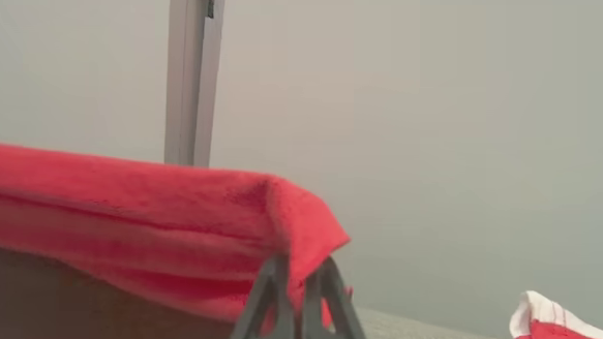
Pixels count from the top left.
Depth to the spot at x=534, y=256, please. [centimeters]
53.1 centimeters

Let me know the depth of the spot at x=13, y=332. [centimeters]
20.9 centimeters

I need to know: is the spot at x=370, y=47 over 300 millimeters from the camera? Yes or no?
Yes

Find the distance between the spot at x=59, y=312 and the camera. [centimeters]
22.8 centimeters

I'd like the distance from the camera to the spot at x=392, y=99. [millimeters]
515 millimeters

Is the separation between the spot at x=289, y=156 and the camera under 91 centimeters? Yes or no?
Yes

